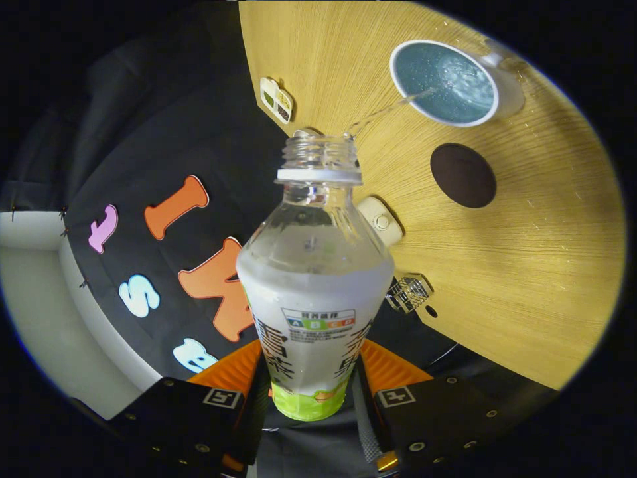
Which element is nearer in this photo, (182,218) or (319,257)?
(319,257)

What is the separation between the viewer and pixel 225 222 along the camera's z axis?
27.23 inches

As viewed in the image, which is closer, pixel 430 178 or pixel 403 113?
pixel 403 113

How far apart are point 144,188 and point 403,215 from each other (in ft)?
3.08

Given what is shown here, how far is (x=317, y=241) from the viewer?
0.07 meters

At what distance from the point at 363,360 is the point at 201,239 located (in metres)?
0.73

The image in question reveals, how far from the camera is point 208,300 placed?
2.267ft

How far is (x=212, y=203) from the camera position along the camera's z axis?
68.7 centimetres

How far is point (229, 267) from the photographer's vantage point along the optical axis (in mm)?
691

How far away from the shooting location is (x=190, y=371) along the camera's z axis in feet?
2.28

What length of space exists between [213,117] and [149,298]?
89.1 cm

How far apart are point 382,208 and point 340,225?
1.333ft

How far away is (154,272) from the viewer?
671 mm

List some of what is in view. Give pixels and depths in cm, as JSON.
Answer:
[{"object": "bottle", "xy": [314, 292], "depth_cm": 6.3}]

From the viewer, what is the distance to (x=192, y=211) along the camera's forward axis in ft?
2.24

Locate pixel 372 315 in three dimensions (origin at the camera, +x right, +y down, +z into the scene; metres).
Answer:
(0.021, 0.034, 0.079)

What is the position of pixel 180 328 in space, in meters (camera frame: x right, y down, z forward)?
(-0.561, 0.417, 0.686)

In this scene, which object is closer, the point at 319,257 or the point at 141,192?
the point at 319,257
